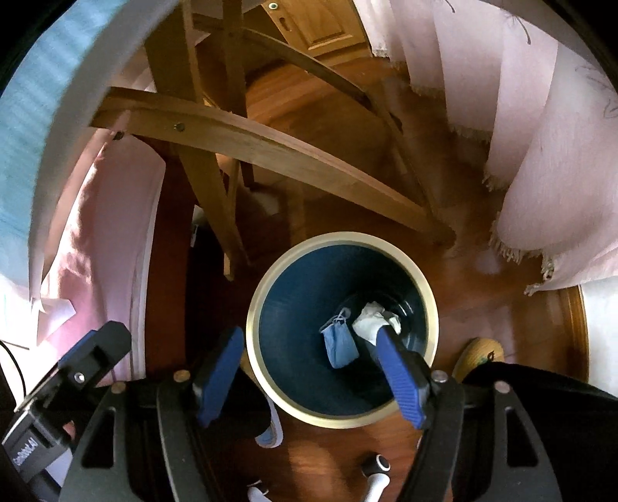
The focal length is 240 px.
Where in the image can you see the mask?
(340, 350)

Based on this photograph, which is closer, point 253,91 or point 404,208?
point 404,208

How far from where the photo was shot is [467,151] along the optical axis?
0.461m

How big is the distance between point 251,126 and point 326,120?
668mm

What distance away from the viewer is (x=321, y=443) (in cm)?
42.9

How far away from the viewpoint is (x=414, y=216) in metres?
0.331

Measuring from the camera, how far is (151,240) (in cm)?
44.3

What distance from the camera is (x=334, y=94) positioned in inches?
28.99

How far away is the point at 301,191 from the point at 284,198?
55 mm

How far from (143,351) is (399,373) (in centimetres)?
47.3

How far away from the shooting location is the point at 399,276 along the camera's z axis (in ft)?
0.941

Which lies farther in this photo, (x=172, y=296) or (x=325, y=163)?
(x=172, y=296)

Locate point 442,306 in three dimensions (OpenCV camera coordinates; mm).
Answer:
(272, 84, 428)

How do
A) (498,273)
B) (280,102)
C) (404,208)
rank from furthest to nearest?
(280,102) > (498,273) > (404,208)

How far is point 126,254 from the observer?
37.1 cm

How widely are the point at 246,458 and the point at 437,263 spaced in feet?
2.299

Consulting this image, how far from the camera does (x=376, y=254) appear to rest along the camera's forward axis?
0.934 ft

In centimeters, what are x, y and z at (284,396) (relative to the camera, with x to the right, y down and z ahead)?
(-3.2, 16.2, 26.2)
